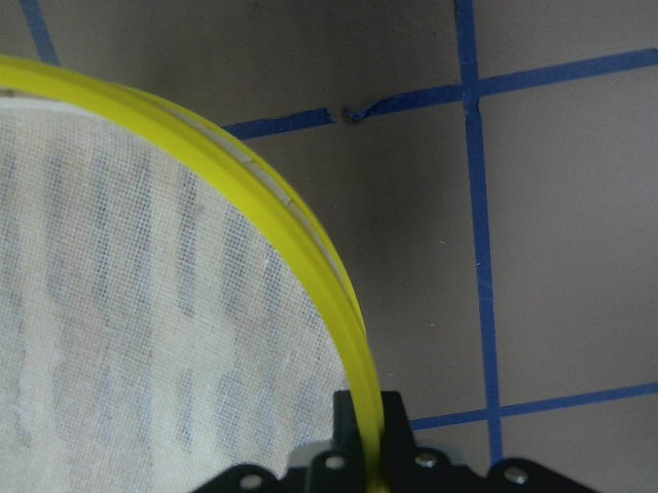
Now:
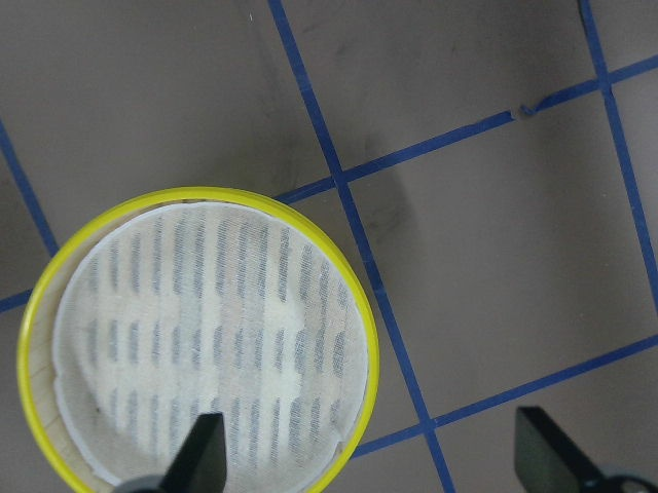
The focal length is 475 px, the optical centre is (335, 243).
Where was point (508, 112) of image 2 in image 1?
[326, 111]
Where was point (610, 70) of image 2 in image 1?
[482, 75]
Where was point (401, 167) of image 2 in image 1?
hidden
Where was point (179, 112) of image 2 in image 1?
out of view
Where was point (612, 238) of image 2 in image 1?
[443, 296]
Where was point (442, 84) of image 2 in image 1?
[235, 55]
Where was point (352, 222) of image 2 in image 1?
hidden
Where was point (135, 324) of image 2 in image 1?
out of view
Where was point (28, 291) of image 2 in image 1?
out of view
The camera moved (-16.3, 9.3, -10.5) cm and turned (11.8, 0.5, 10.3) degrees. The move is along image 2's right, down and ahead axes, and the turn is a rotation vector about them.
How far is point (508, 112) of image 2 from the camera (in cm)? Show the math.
In image 1: (326, 111)
Lens distortion: small
Without the rotation = (326, 111) rotated by (-11.8, -0.5, -10.3) degrees = (308, 215)
Parallax in x = 308 - 508 = -200 px
Pixels from centre = 308 - 335 = -27 px
Depth = (focal length × move right - pixels from centre × move ahead) / parallax = (475 × (-16.3) - (-27) × (-10.5)) / (-200) = (-7742.5 - 283.5) / (-200) = -8026 / (-200) = 40.1 cm
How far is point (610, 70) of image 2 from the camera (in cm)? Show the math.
In image 1: (482, 75)
Lens distortion: small
Without the rotation = (482, 75) rotated by (-11.8, -0.5, -10.3) degrees = (448, 157)
Parallax in x = 448 - 610 = -162 px
Pixels from centre = 448 - 335 = 113 px
Depth = (focal length × move right - pixels from centre × move ahead) / parallax = (475 × (-16.3) - 113 × (-10.5)) / (-162) = (-7742.5 - (-1186.5)) / (-162) = -6556 / (-162) = 40.5 cm
